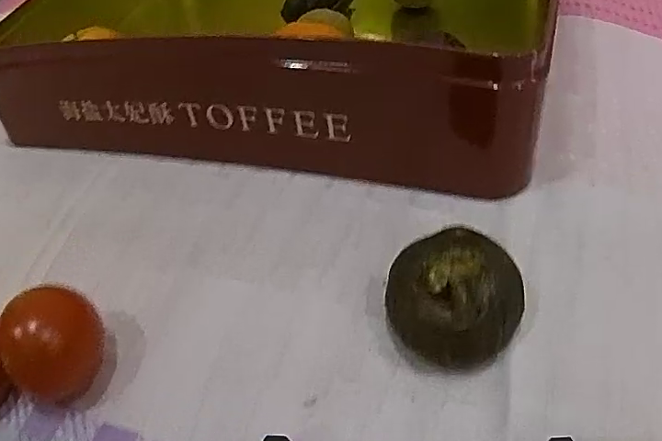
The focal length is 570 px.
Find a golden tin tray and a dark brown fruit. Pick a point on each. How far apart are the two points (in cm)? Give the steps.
Golden tin tray: at (198, 79), depth ≈ 15.6 cm
Dark brown fruit: at (453, 290), depth ≈ 12.8 cm
Gap in the image plane ≈ 10.1 cm
Depth gap = 15.6 - 12.8 = 2.8 cm
Straight-line distance = √(gap in the image plane² + depth gap²) = √(10.1² + 2.8²) = 10.5 cm
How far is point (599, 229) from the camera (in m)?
0.167
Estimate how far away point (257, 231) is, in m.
0.166
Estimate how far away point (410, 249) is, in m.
0.139
